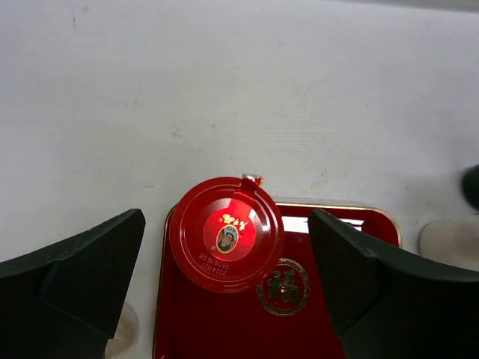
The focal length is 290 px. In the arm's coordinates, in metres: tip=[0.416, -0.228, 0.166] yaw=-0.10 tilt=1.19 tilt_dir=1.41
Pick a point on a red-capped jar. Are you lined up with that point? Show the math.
Red-capped jar: pixel (227, 233)
Going straight down, the gripper lands at: (221, 221)
Gap right in the picture ≈ 0.003 m
Gap up in the picture ≈ -0.007 m
Picture right, in the arm's axes = (cos(yaw), sin(yaw)) = (cos(-0.10), sin(-0.10)) = (0.995, -0.100)
Picture up, in the arm's axes = (-sin(yaw), cos(yaw)) = (0.100, 0.995)
Move = gap right × picture right + gap up × picture up = 0.003 × (0.995, -0.100) + (-0.007) × (0.100, 0.995) = (0.002, -0.007) m
Target = tip + move = (0.416, -0.228) + (0.002, -0.007) = (0.418, -0.235) m
Distance to move = √(0.002² + (-0.007)²) = 0.007 m
Lined up (within 0.02 m)? 0.007 < 0.02, so yes
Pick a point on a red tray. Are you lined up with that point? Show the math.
Red tray: pixel (277, 319)
Going straight down, the gripper lands at: (221, 221)
Gap right in the picture ≈ 0.065 m
Gap up in the picture ≈ -0.072 m
Picture right, in the arm's axes = (cos(yaw), sin(yaw)) = (cos(-0.10), sin(-0.10)) = (0.995, -0.100)
Picture up, in the arm's axes = (-sin(yaw), cos(yaw)) = (0.100, 0.995)
Move = gap right × picture right + gap up × picture up = 0.065 × (0.995, -0.100) + (-0.072) × (0.100, 0.995) = (0.057, -0.078) m
Target = tip + move = (0.416, -0.228) + (0.057, -0.078) = (0.473, -0.306) m
Distance to move = √(0.057² + (-0.078)²) = 0.097 m
Lined up (within 0.02 m)? 0.097 ≥ 0.02, so no
